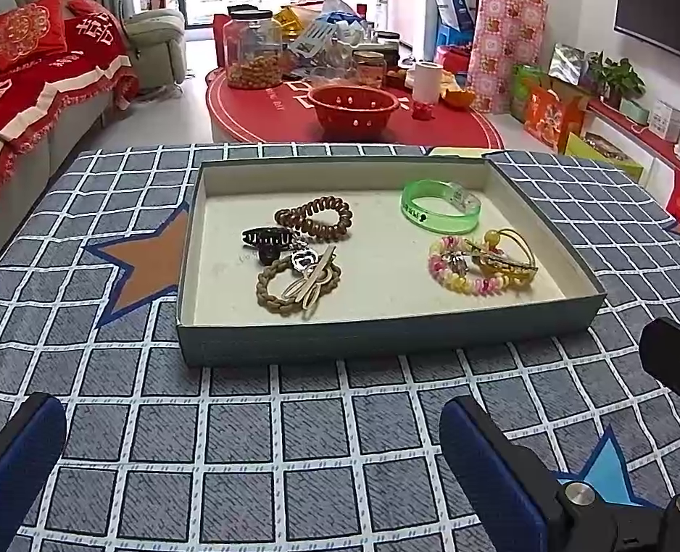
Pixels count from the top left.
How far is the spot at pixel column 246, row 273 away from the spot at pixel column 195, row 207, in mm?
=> Estimated: 71 mm.
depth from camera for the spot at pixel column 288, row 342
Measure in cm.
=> I'd say 24.4 cm.
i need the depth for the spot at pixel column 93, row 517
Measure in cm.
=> That's 16.6 cm.
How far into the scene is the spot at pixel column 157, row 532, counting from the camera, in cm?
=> Roughly 16.8 cm.
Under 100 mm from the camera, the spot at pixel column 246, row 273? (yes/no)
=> No
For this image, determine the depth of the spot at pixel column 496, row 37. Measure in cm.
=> I'd estimate 221.4 cm.
